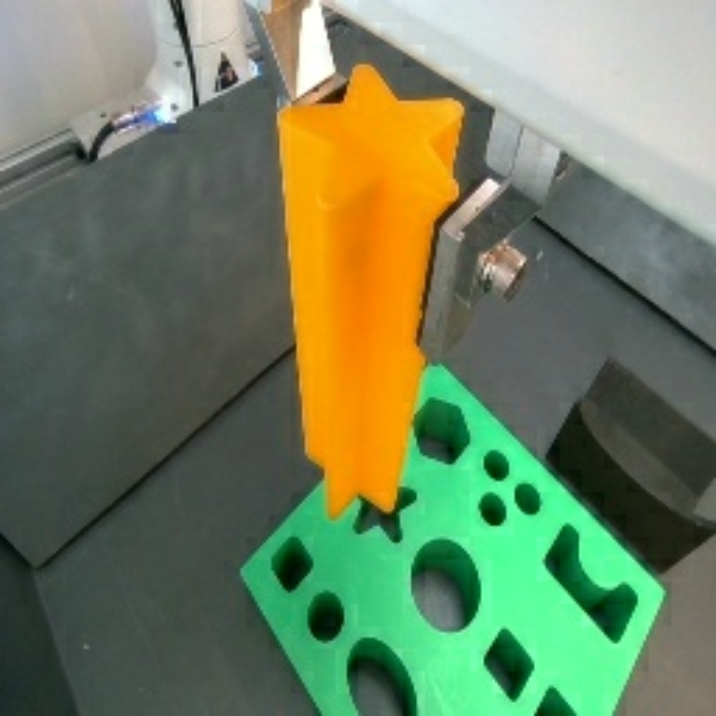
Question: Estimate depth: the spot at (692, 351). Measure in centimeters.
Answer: Approximately 50.5 cm.

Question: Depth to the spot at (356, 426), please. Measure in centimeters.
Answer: Approximately 18.2 cm.

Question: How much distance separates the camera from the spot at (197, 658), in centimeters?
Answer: Approximately 34.9 cm.

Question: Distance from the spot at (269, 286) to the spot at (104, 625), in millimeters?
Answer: Approximately 279 mm.

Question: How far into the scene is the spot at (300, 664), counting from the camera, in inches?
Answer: Approximately 12.0 in.

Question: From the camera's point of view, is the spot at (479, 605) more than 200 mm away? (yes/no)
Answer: Yes.

